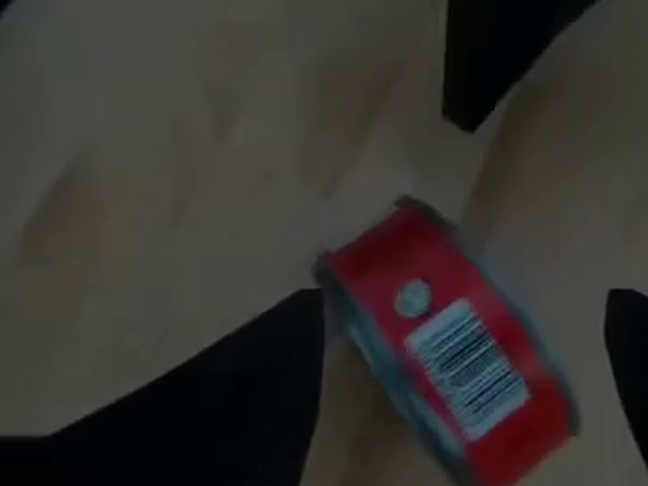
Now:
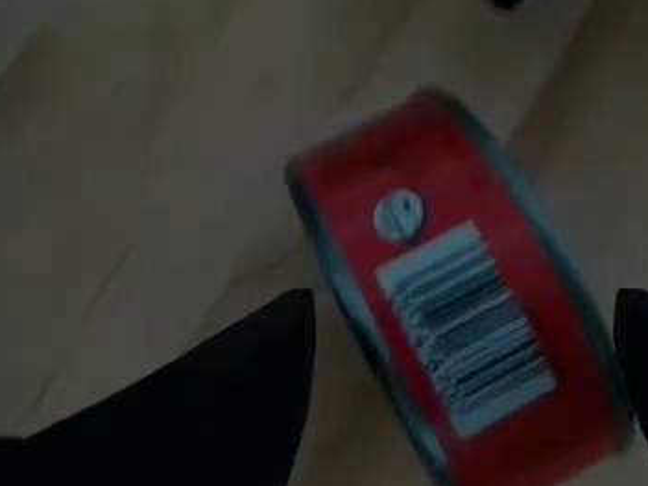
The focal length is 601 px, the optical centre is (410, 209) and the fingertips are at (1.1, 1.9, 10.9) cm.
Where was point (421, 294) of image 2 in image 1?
[436, 352]
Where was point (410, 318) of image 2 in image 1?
[431, 368]
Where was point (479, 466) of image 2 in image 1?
[485, 457]
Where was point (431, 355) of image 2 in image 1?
[447, 391]
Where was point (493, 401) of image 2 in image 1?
[491, 414]
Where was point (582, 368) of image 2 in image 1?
[545, 383]
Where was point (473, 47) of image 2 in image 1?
[429, 144]
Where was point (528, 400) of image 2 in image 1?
[513, 408]
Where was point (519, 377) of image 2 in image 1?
[506, 395]
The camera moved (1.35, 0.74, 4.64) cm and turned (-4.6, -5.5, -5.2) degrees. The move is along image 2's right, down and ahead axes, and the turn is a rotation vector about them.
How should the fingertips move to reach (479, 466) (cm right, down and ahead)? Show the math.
Match in image 1: (485, 457)
Lens distortion: small
Corrected for the turn = (485, 457) rotated by (4.6, 5.5, 5.2) degrees = (521, 414)
Parallax in y = 414 - 466 = -52 px
Pixels from centre = 414 - 209 = 205 px
Depth = (focal length * move down - pixels from centre * move ahead) / parallax = (601 * 0.74 - 205 * 4.64) / (-52) = (444.74 - 951.2) / (-52) = -506.46 / (-52) = 9.7 cm
Right of the camera = (x - centre x) * depth / focal length = (479 - 410) * 9.7 / 601 = 1.1 cm
Down from the camera = (y - centre y) * depth / focal length = (466 - 209) * 9.7 / 601 = 4.1 cm
From the fingertips = (right, down, depth) - fingertips = (1.1, 4.1, 9.7) - (1.1, 1.9, 10.9) = (0.0, 2.2, -1.2) cm
Would the fingertips close on that exact spot? maybe
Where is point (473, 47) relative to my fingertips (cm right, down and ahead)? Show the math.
Match in image 1: (429, 144)
Lens distortion: small
Corrected for the turn = (429, 144) rotated by (4.6, 5.5, 5.2) degrees = (496, 99)
Parallax in y = 99 - 47 = 52 px
Pixels from centre = 99 - 209 = -110 px
Depth = (focal length * move down - pixels from centre * move ahead) / parallax = (601 * 0.74 - (-110) * 4.64) / 52 = (444.74 - (-510.4)) / 52 = 955.14 / 52 = 18.4 cm
Right of the camera = (x - centre x) * depth / focal length = (473 - 410) * 18.4 / 601 = 1.9 cm
Down from the camera = (y - centre y) * depth / focal length = (47 - 209) * 18.4 / 601 = -5.0 cm
From the fingertips = (right, down, depth) - fingertips = (1.9, -5.0, 18.4) - (1.1, 1.9, 10.9) = (0.8, -6.9, 7.5) cm
Would the fingertips close on that exact spot? no
